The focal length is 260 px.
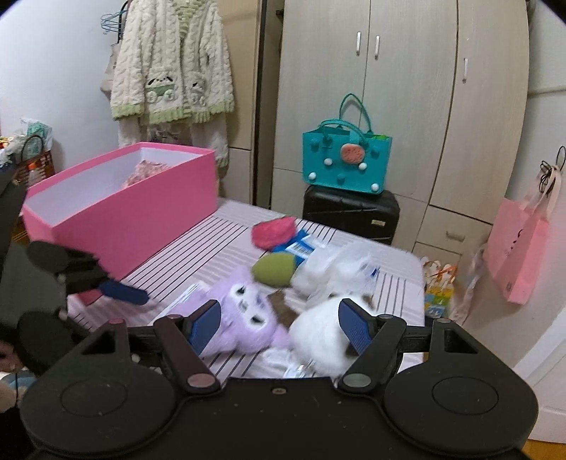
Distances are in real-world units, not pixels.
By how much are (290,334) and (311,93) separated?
0.995 m

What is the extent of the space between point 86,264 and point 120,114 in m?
0.842

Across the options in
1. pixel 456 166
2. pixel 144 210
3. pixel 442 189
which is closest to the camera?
pixel 144 210

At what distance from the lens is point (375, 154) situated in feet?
2.664

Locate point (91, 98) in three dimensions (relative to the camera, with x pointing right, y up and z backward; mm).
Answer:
(-1054, 835, -1038)

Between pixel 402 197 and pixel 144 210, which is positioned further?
pixel 402 197

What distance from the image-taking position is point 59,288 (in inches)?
5.87

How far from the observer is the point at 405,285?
0.331 m

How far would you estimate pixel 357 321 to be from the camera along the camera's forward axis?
0.110 m

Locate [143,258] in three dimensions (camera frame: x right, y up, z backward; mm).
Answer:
(-182, -17, -325)

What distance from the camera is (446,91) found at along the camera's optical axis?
71.8cm

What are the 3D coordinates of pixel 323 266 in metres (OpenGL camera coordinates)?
(0.043, -0.019, -0.251)

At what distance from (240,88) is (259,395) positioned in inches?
53.07

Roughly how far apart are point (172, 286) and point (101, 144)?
1.468 meters

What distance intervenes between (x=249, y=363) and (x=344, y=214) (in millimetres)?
760

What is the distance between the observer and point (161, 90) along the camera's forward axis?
0.828 metres

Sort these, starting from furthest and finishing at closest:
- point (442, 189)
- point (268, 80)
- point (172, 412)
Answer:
1. point (268, 80)
2. point (442, 189)
3. point (172, 412)

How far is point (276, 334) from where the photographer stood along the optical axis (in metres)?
0.237

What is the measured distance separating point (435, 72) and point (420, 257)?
0.819 m

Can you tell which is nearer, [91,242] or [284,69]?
[91,242]

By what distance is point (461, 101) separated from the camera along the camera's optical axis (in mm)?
712

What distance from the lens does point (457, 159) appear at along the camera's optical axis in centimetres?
83.1

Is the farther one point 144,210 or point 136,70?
point 136,70
